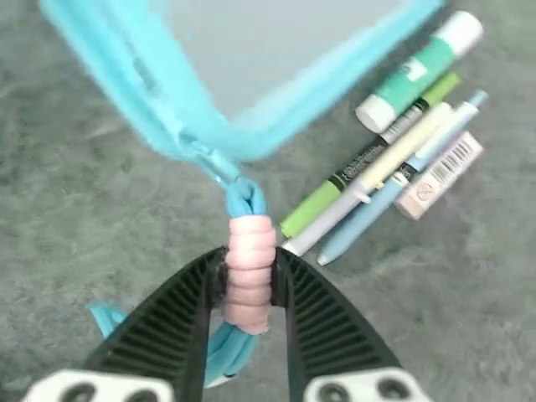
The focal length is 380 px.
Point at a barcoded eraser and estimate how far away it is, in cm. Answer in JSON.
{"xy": [458, 157], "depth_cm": 22.9}
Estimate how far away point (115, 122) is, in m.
0.210
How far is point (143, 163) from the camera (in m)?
0.214
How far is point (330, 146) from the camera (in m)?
0.227
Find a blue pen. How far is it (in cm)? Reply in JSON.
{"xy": [365, 213], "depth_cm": 23.1}
